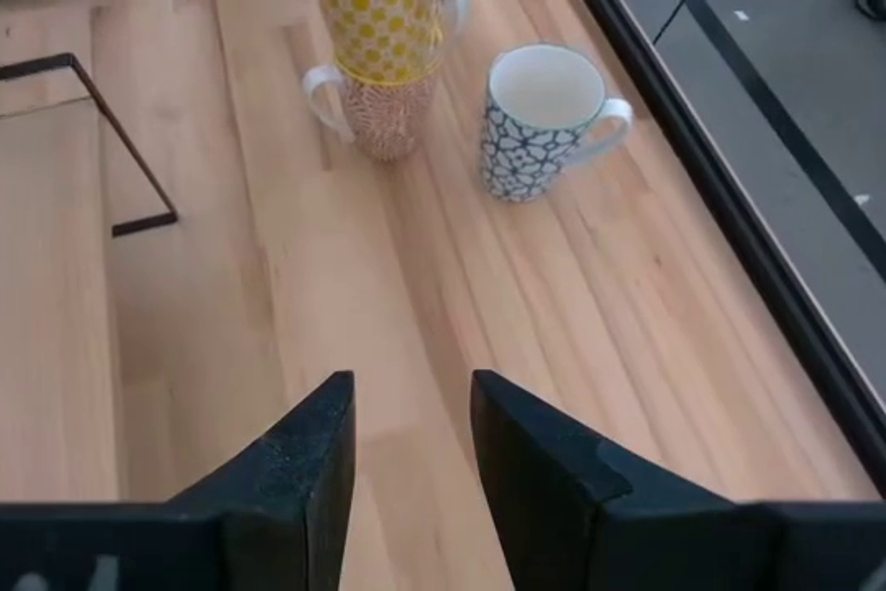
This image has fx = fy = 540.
<question>remaining gripper advance to the yellow-patterned mug at pixel (392, 33)? A rough figure will do.</question>
<answer>~31 cm.</answer>
<question>Move the jaws to point at the white mug at pixel (545, 96): how far each way? A rough figure will do.</question>
<answer>12 cm right, 6 cm up.</answer>
<question>What is the projected distance from the fingertips to the white mug at pixel (545, 96) along the approach direction? A rough figure will do.</question>
<answer>~34 cm.</answer>
